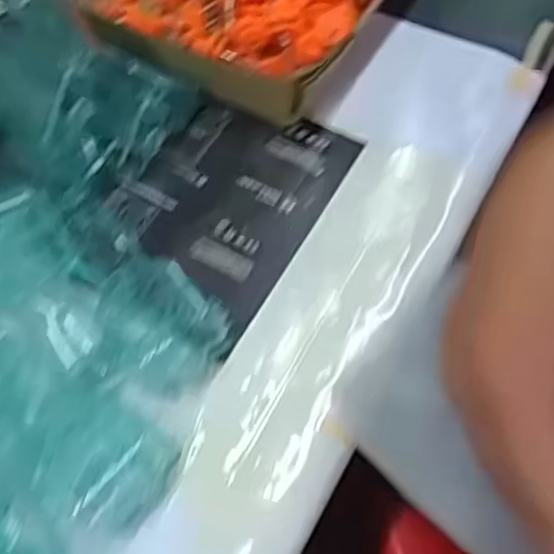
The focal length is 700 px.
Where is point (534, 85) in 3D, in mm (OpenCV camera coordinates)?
(179, -134, 489)

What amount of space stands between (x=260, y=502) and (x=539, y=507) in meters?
0.171

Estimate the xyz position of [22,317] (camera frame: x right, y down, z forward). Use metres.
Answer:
(-0.143, 0.023, 0.392)

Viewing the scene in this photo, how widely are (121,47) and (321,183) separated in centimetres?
16.0

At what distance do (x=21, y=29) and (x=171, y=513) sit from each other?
1.022 ft

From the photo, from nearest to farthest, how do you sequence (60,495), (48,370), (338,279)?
(60,495)
(48,370)
(338,279)

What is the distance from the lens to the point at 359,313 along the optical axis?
41.8cm

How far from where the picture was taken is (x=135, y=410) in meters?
0.367

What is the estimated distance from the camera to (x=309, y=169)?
1.516ft

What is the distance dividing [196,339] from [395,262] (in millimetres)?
134

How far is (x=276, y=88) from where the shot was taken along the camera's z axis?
450 millimetres

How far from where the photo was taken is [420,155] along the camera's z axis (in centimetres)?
46.1

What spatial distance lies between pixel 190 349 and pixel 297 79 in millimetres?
185

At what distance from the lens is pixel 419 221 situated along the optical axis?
44.0 centimetres

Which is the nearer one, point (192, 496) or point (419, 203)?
point (192, 496)

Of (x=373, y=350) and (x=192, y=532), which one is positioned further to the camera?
(x=373, y=350)

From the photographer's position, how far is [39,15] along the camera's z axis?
44.0 centimetres

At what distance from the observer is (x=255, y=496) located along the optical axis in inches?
14.44

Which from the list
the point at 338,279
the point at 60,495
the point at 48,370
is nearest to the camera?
the point at 60,495

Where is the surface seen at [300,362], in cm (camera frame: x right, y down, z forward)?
(1.4, 4.8, 40.2)

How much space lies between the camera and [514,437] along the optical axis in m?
0.233

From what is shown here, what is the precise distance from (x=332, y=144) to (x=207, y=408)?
0.197m

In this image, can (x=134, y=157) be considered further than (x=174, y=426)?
Yes
